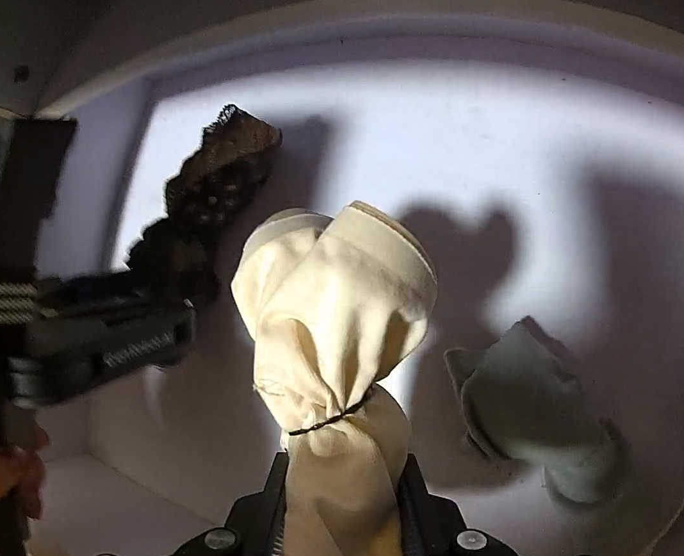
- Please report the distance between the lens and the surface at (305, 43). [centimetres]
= 27.1
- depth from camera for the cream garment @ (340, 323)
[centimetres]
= 9.8
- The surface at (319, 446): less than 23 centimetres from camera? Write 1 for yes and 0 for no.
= 1
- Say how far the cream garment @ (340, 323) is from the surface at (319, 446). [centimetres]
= 3.3
